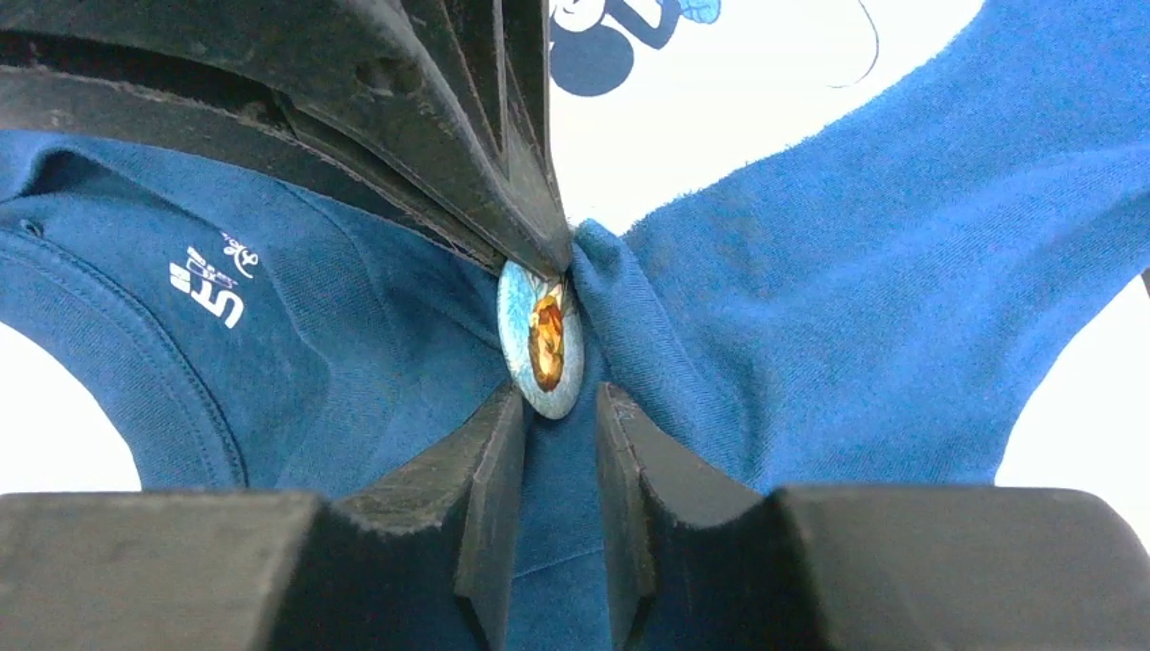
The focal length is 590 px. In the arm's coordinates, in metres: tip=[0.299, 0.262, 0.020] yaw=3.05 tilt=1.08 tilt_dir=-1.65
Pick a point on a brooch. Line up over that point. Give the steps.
Brooch: at (543, 339)
Going straight down, the gripper lands at: (558, 396)
Gap right in the picture ≈ -0.003 m
Gap up in the picture ≈ 0.012 m
Picture right, in the arm's axes = (cos(yaw), sin(yaw)) = (cos(3.05), sin(3.05)) = (-0.996, 0.091)
Picture up, in the arm's axes = (-sin(yaw), cos(yaw)) = (-0.091, -0.996)
Move = gap right × picture right + gap up × picture up = -0.003 × (-0.996, 0.091) + 0.012 × (-0.091, -0.996) = (0.002, -0.012) m
New position = tip + move = (0.299, 0.262) + (0.002, -0.012) = (0.301, 0.250) m
Distance to move = √(0.002² + (-0.012)²) = 0.012 m
Lined up already (within 0.02 m)? 0.012 < 0.02, so yes
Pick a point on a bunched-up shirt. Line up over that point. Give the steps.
Bunched-up shirt: at (813, 299)
Going straight down, the gripper lands at: (558, 396)
Gap right in the picture ≈ 0.065 m
Gap up in the picture ≈ 0.025 m
Picture right, in the arm's axes = (cos(yaw), sin(yaw)) = (cos(3.05), sin(3.05)) = (-0.996, 0.091)
Picture up, in the arm's axes = (-sin(yaw), cos(yaw)) = (-0.091, -0.996)
Move = gap right × picture right + gap up × picture up = 0.065 × (-0.996, 0.091) + 0.025 × (-0.091, -0.996) = (-0.067, -0.019) m
New position = tip + move = (0.299, 0.262) + (-0.067, -0.019) = (0.232, 0.243) m
Distance to move = √((-0.067)² + (-0.019)²) = 0.070 m
Lined up already (within 0.02 m)? 0.070 ≥ 0.02, so no
